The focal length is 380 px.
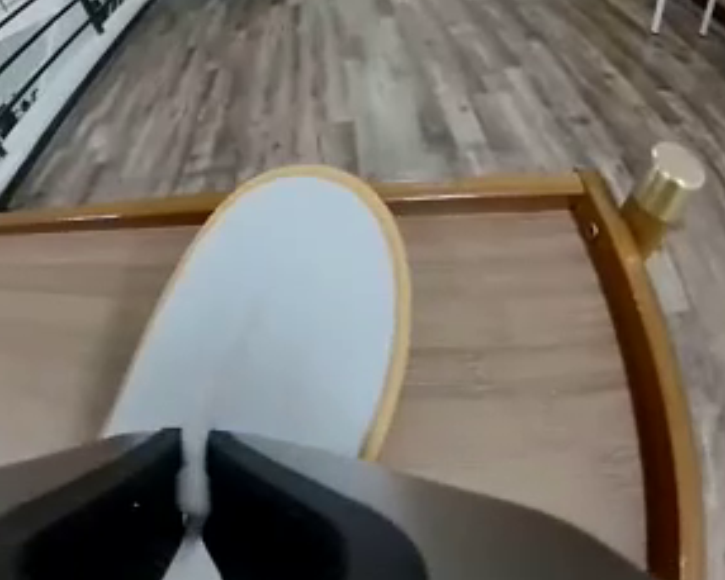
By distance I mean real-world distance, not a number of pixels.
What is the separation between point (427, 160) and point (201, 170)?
2.400 feet

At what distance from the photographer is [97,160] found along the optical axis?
126.2 centimetres

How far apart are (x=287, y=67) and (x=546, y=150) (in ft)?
3.505

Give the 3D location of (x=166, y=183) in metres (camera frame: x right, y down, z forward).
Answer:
(-0.654, -0.368, 1.153)

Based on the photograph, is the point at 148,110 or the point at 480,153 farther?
the point at 148,110

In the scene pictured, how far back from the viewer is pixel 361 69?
1.445 m

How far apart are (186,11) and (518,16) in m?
2.120

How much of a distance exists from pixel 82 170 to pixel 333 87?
1.105 m

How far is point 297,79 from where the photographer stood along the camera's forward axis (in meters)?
1.433

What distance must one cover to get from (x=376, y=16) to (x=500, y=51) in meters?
0.658

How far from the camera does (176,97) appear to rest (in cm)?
144.9

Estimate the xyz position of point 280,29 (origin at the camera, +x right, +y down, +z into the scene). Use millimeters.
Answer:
(-331, -1355, 1716)

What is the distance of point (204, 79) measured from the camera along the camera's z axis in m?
1.518

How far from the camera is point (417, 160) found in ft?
3.808

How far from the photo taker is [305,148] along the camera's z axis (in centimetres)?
120.9

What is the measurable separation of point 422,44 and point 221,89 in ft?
2.940

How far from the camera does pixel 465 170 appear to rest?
1.135 m

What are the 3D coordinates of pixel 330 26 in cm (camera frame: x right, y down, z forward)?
(-6.5, -128.6, 167.8)

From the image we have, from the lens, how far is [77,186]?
3.897 ft
